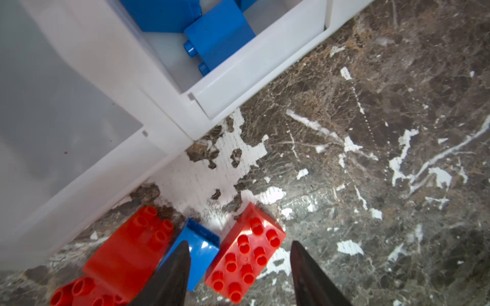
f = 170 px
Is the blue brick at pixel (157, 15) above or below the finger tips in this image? above
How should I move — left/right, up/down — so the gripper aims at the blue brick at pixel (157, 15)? 5.2cm to the left, 11.2cm up
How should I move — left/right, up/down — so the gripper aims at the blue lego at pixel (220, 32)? 1.2cm to the left, 10.3cm up
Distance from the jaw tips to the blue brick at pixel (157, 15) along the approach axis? 7.1cm
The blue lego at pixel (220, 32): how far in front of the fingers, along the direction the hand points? 7.0cm
